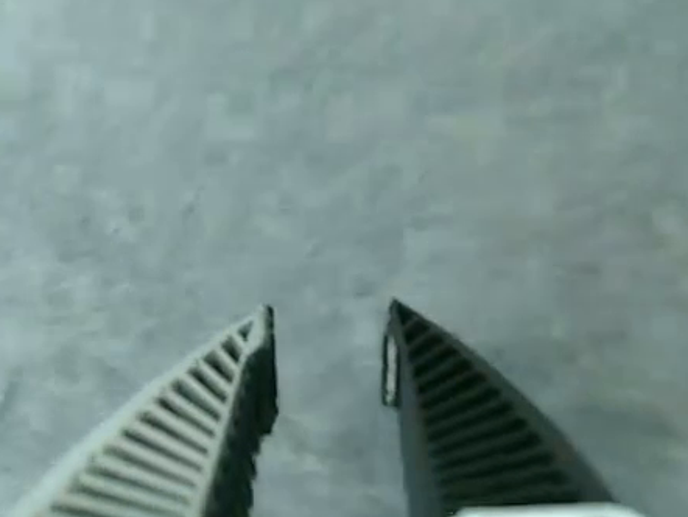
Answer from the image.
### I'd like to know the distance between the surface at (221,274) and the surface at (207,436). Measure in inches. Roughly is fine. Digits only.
4

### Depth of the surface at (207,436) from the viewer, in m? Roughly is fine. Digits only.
0.10

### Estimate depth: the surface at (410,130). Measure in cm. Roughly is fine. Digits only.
21

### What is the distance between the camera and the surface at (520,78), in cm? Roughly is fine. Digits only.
22

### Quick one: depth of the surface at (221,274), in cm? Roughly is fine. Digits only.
20

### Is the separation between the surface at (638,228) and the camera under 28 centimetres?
yes

